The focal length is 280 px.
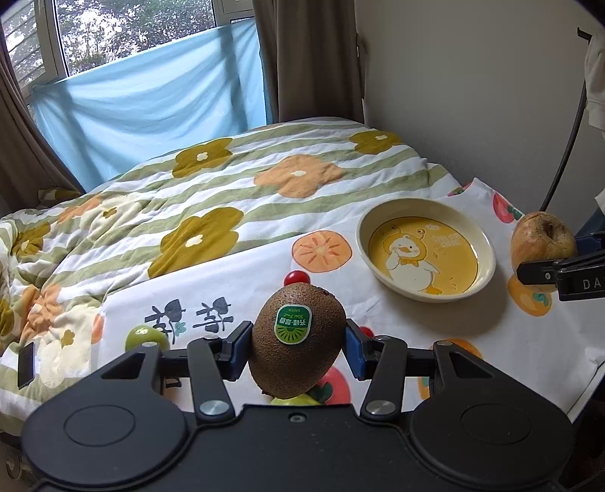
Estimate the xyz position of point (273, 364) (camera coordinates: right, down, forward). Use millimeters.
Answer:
(-11, 47, 125)

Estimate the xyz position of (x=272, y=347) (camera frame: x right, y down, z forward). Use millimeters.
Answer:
(-12, 39, 126)

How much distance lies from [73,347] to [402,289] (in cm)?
71.6

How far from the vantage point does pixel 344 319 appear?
0.454 feet

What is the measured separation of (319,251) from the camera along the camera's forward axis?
394mm

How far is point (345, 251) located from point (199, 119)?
4.484 feet

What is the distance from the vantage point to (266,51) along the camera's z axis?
1.14m

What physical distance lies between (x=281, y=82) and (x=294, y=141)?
45.5cm

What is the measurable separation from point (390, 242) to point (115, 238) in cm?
83.5

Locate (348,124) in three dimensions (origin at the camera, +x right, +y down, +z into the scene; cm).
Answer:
(24.2, -65.8, 122.1)

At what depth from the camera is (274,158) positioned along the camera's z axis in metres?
1.00

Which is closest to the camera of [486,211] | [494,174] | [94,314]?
[486,211]

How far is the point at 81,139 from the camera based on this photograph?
1090 mm

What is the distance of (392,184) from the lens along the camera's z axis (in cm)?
81.7

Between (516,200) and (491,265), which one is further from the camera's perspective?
(516,200)

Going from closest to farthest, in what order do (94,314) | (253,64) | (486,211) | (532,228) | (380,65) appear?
(532,228)
(486,211)
(94,314)
(380,65)
(253,64)

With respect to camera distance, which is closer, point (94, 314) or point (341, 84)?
point (94, 314)

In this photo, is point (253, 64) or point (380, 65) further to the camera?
point (253, 64)

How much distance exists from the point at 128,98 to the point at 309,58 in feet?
3.16

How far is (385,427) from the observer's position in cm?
5.5

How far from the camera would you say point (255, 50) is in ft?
3.94

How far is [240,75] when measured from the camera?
127.5 cm

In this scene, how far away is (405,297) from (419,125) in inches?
42.09
